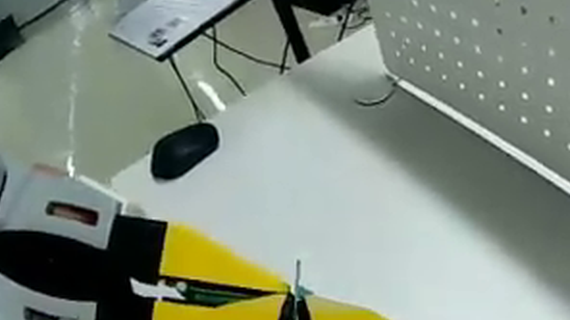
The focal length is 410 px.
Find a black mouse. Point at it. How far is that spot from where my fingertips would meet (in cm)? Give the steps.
Where the fingertips would meet: pixel (319, 271), depth ≈ 12.8 cm
Black mouse: pixel (195, 141), depth ≈ 50.7 cm
Forward = object depth - fingertip depth = 50.7 - 12.8 = 37.9 cm
Right of the fingertips ≈ -12.6 cm
Down from the fingertips ≈ -0.9 cm
Total distance = √(forward² + right² + down²) = √(37.9² + (-12.6)² + (-0.9)²) = 39.9 cm
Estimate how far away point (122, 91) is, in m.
3.011
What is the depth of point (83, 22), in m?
5.425
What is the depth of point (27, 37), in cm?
551.8
